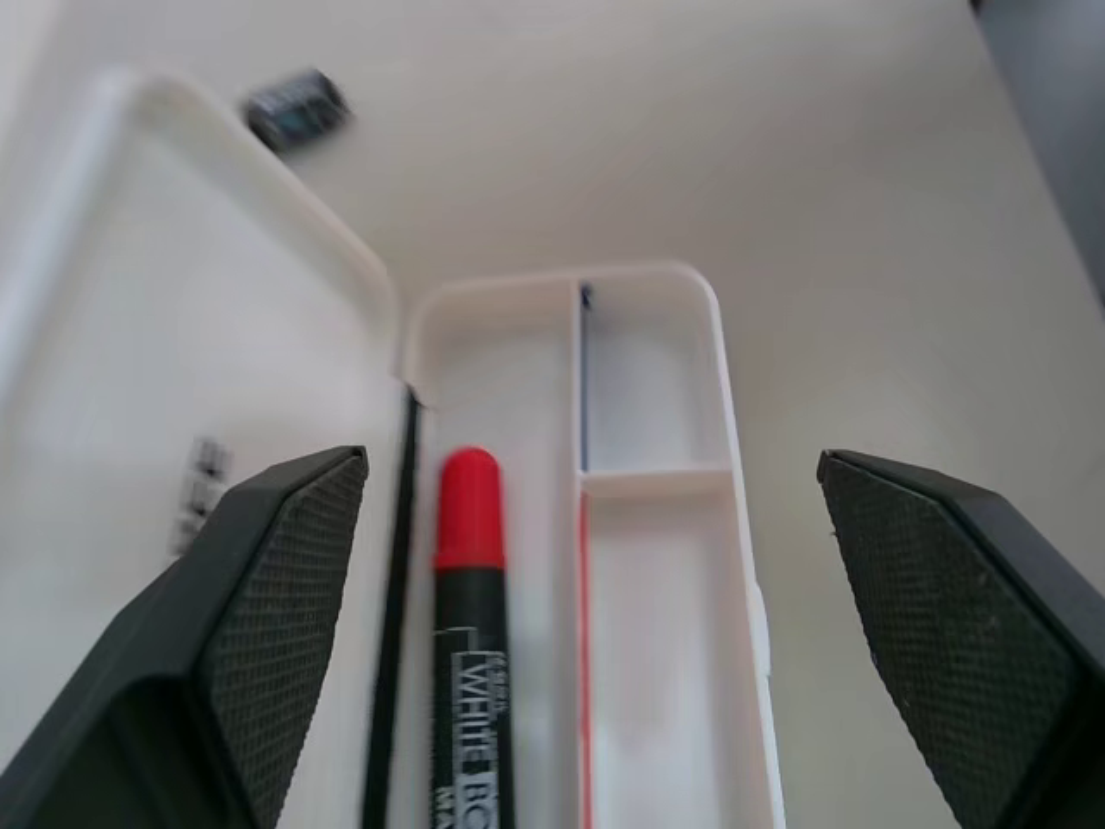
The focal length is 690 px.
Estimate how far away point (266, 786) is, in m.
0.07
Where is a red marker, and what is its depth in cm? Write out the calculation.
Pixel: (467, 605)
Edges: (434, 638), (506, 638)
Size in pixels = 506 - 434 = 72 px
Real size ≈ 1.6 cm
Distance = focal length × real size / size in pixels = 690 × 1.6 / 72 = 15.3 cm
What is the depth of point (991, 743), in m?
0.06
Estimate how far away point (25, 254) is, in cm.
10.1
